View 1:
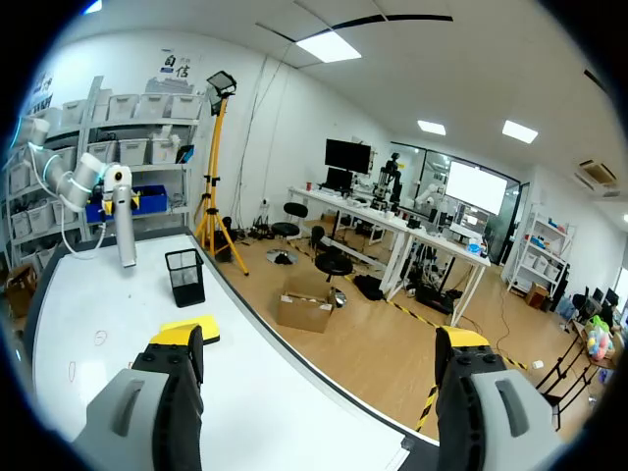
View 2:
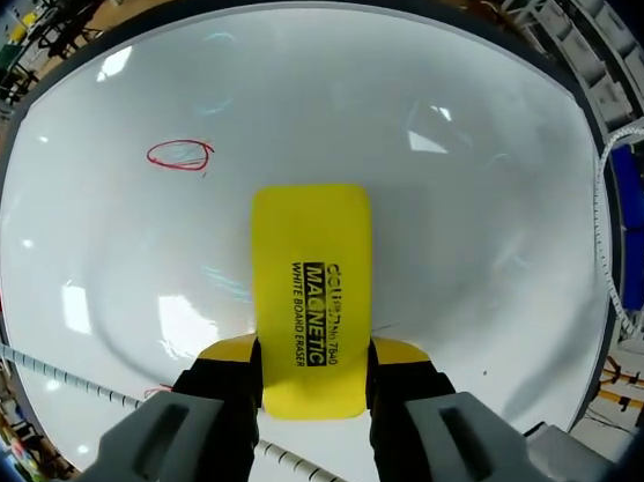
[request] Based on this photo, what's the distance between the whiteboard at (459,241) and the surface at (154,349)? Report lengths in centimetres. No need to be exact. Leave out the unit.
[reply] 20
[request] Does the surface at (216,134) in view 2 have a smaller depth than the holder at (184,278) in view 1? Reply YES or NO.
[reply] YES
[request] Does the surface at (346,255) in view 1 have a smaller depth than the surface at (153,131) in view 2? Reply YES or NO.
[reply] NO
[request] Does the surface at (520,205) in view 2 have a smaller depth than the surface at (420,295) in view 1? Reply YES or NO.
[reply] YES
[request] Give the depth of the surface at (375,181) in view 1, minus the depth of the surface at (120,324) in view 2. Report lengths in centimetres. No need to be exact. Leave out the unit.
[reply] 483
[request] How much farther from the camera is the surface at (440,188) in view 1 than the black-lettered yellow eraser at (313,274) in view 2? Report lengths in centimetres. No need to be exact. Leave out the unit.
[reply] 233
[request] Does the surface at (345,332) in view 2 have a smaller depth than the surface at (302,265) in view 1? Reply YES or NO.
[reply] YES
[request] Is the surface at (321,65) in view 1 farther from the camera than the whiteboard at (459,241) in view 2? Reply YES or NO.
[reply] YES
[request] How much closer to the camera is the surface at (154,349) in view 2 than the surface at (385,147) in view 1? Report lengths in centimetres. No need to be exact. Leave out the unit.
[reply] 502
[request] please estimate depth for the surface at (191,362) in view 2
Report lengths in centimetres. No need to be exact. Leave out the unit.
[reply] 11
